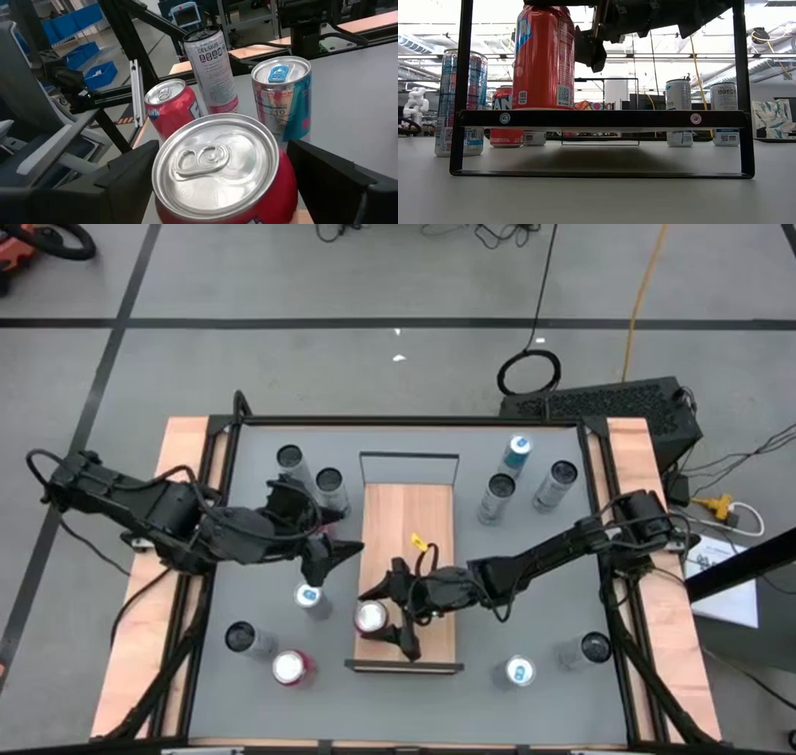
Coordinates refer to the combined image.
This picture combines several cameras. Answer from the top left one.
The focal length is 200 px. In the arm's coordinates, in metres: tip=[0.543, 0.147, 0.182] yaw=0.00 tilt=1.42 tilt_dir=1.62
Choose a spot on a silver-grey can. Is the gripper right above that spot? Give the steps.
Silver-grey can: pixel (211, 62)
Where the gripper would land: (219, 147)
Gap right in the image: about 0.004 m
Gap up in the image: about 0.187 m
Image right, in the arm's axes = (cos(yaw), sin(yaw)) = (cos(0.00), sin(0.00)) = (1.000, 0.000)
Image up, in the arm's axes = (-sin(yaw), cos(yaw)) = (0.000, 1.000)
Move = gap right * image right + gap up * image up = 0.004 * (1.000, 0.000) + 0.187 * (0.000, 1.000) = (0.004, 0.187) m
Goal = tip + move = (0.543, 0.147) + (0.004, 0.187) = (0.547, 0.334) m
Distance to move = sqrt(0.004^2 + 0.187^2) = 0.187 m
Lined up (within 0.02 m)? 0.187 >= 0.02, so no
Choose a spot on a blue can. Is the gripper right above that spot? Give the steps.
Blue can: pixel (283, 93)
Where the gripper would land: (219, 147)
Gap right in the image: about 0.058 m
Gap up in the image: about 0.072 m
Image right, in the arm's axes = (cos(yaw), sin(yaw)) = (cos(0.00), sin(0.00)) = (1.000, 0.000)
Image up, in the arm's axes = (-sin(yaw), cos(yaw)) = (0.000, 1.000)
Move = gap right * image right + gap up * image up = 0.058 * (1.000, 0.000) + 0.072 * (0.000, 1.000) = (0.058, 0.072) m
Goal = tip + move = (0.543, 0.147) + (0.058, 0.072) = (0.601, 0.219) m
Distance to move = sqrt(0.058^2 + 0.072^2) = 0.092 m
Lined up (within 0.02 m)? 0.092 >= 0.02, so no
